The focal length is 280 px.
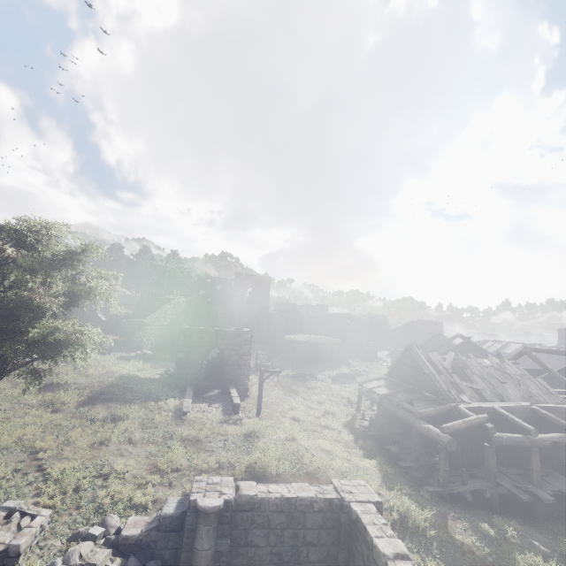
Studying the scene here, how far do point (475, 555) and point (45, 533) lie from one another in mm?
14119

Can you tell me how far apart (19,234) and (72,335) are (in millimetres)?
5440

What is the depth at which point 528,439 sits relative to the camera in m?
14.0

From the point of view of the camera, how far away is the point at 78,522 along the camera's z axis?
9031 mm

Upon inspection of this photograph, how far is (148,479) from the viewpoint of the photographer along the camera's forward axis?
38.0 feet

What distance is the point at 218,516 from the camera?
8.22 metres

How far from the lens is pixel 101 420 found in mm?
15477

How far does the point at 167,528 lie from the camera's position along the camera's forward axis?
8.16 m

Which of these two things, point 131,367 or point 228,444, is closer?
point 228,444

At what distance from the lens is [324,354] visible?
3878 cm

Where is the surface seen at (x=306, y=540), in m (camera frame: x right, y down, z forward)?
(0.72, 7.96, 8.74)

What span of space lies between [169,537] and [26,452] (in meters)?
8.50

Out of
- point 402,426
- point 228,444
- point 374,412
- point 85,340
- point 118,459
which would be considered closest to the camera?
point 85,340

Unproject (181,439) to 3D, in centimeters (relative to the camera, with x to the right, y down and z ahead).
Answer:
(-514, 796, 1436)

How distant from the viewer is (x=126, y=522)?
336 inches

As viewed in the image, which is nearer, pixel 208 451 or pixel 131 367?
pixel 208 451

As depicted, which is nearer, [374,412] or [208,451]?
[208,451]

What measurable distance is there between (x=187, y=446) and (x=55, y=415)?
8.05 metres

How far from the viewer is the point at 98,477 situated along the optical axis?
37.2ft

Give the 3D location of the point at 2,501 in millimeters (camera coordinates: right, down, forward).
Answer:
(-9123, 7112, 9195)

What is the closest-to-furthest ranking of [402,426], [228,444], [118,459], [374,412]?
[118,459] → [228,444] → [402,426] → [374,412]

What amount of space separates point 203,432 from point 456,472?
1364cm

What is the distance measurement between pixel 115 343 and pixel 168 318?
6609 mm
